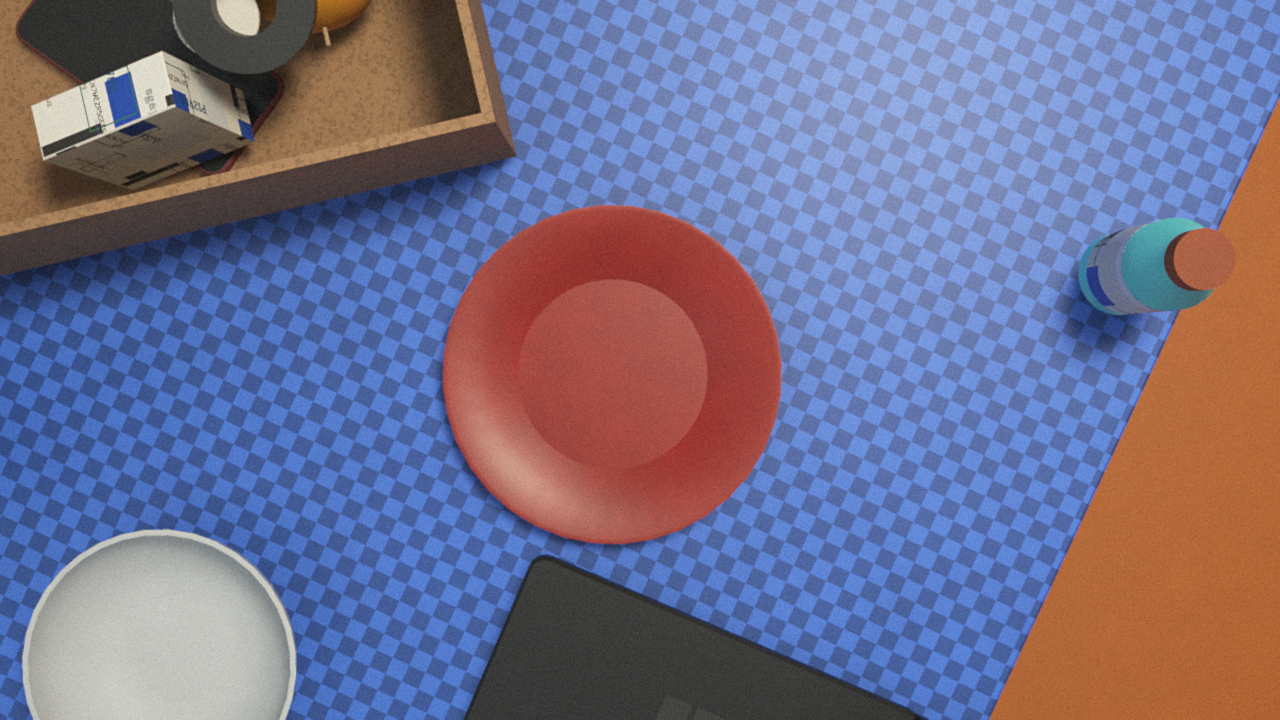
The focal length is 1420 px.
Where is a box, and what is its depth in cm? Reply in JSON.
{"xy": [142, 122], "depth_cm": 71.9}
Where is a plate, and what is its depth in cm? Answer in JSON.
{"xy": [612, 374], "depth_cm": 80.7}
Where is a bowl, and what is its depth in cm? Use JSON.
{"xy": [160, 635], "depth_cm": 80.8}
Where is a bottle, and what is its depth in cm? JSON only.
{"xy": [1155, 267], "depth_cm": 71.0}
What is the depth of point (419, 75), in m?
0.81
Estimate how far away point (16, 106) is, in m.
0.81
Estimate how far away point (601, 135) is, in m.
0.81
